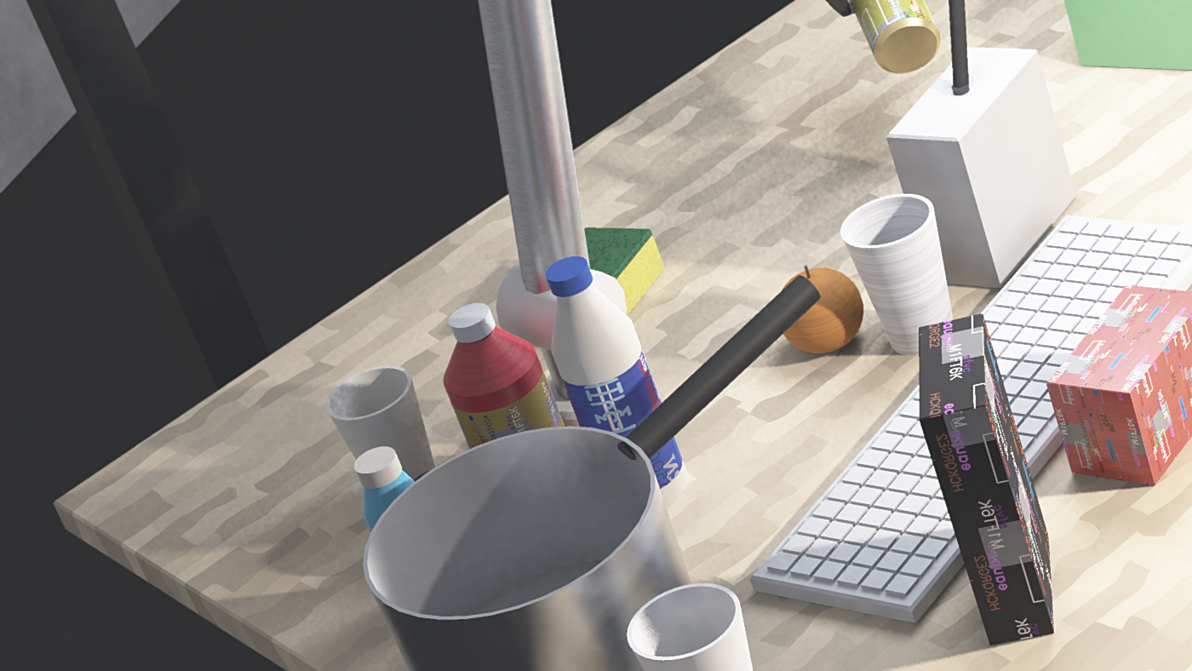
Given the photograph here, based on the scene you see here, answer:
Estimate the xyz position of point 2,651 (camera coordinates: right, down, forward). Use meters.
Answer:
(-0.763, 0.407, 4.126)

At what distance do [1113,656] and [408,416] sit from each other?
0.592 m

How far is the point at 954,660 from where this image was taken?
2.007 metres

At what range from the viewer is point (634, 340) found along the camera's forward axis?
2.196 metres

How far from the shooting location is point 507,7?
2207 mm

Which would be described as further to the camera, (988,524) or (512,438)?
(512,438)

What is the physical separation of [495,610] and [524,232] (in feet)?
0.895

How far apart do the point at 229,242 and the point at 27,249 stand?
1.291ft

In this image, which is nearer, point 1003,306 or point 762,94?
point 1003,306

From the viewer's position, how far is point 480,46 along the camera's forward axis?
5187mm

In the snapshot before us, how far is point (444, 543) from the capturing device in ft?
7.144

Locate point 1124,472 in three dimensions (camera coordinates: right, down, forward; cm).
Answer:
(34.6, 9.0, 210.0)

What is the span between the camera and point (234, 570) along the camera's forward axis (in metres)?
2.350

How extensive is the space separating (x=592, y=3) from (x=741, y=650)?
329.7 centimetres

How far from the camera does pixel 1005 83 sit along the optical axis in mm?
2324

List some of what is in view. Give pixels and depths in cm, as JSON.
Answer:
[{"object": "box", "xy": [1128, 387], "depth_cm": 205.9}, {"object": "pot", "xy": [547, 534], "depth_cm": 220.3}]

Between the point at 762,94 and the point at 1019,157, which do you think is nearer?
the point at 1019,157

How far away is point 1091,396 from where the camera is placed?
207.5 cm
